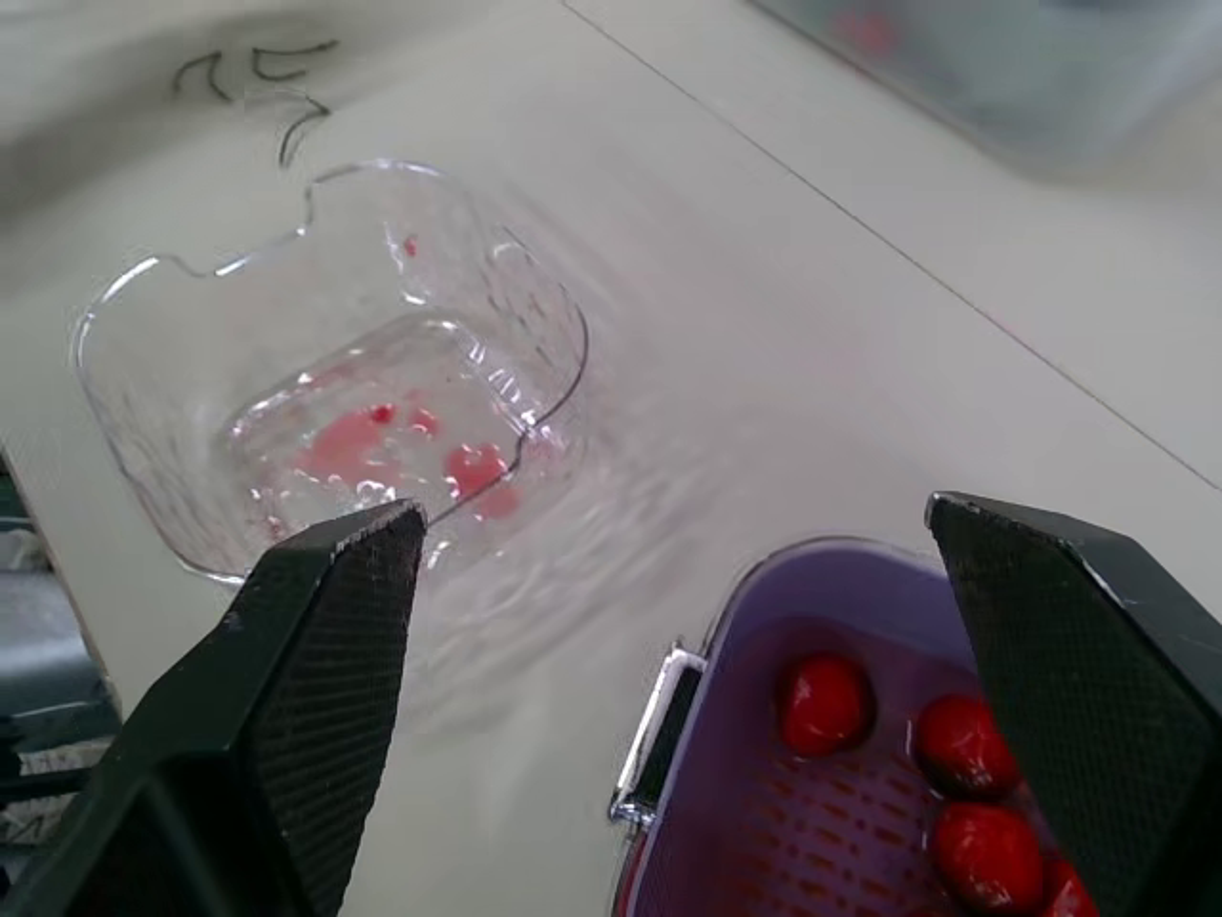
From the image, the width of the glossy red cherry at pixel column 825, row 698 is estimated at 3 cm.
